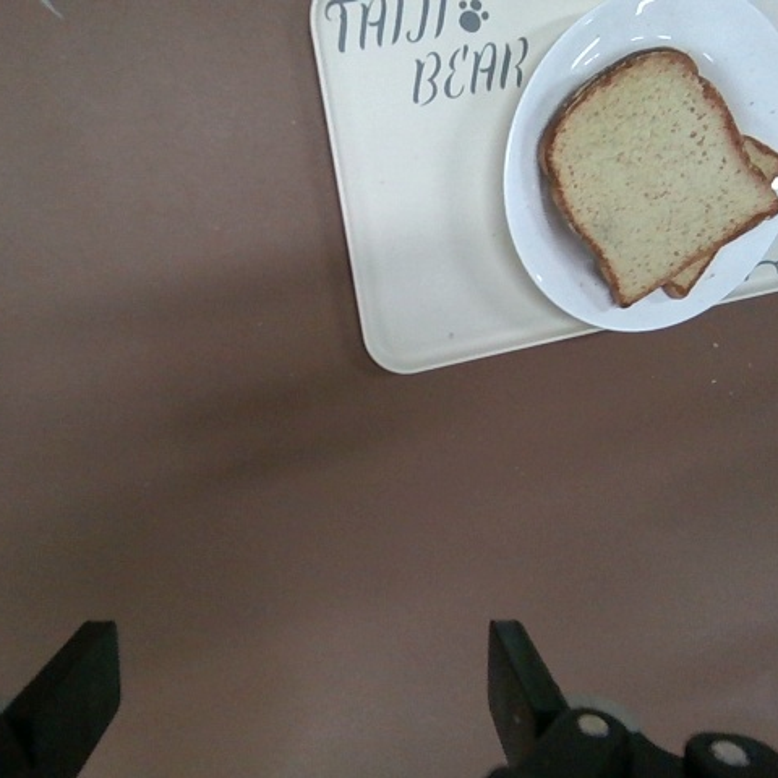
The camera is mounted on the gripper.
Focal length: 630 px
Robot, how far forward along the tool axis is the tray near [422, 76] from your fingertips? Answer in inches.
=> 10.6 in forward.
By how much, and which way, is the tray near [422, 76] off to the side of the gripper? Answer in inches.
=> Maybe 2.4 in right.
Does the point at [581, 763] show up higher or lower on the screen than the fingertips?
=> In the photo, the point at [581, 763] appears lower than the fingertips.
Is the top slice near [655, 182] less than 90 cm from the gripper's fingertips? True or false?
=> True.
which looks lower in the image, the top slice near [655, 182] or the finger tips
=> In the image, the finger tips appear lower than the top slice near [655, 182].
